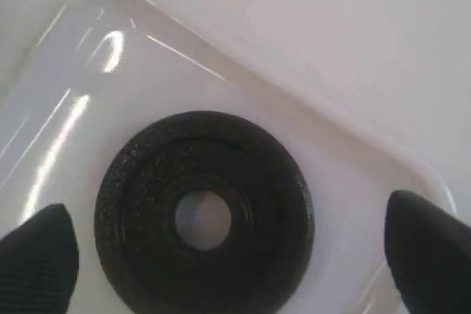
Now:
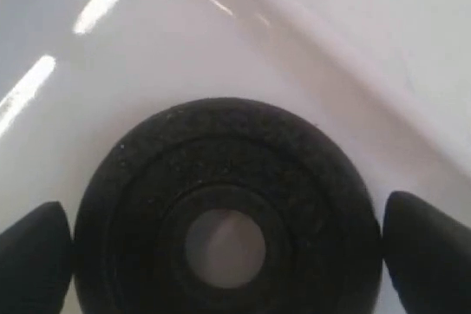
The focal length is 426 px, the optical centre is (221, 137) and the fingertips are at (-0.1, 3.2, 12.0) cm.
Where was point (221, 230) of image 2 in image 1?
[201, 208]
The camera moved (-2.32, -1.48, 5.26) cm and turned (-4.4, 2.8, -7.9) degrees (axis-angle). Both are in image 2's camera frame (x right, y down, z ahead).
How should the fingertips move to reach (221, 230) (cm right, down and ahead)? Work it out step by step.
Match in image 1: (201, 208)
Lens distortion: small
Without the rotation = (201, 208) rotated by (4.4, -2.8, 7.9) degrees = (173, 170)
Shift in y = 170 - 230 = -60 px
Pixels from centre = 170 - 137 = 33 px
Depth = (focal length * move down - pixels from centre * move ahead) / shift = (426 * (-1.48) - 33 * 5.26) / (-60) = (-630.48 - 173.58) / (-60) = -804.06 / (-60) = 13.4 cm
Right of the camera = (x - centre x) * depth / focal length = (221 - 221) * 13.4 / 426 = 0.0 cm
Down from the camera = (y - centre y) * depth / focal length = (230 - 137) * 13.4 / 426 = 2.9 cm
From the fingertips = (right, down, depth) - fingertips = (0.0, 2.9, 13.4) - (-0.1, 3.2, 12.0) = (0.1, -0.3, 1.4) cm
Would the fingertips close on that exact spot? maybe
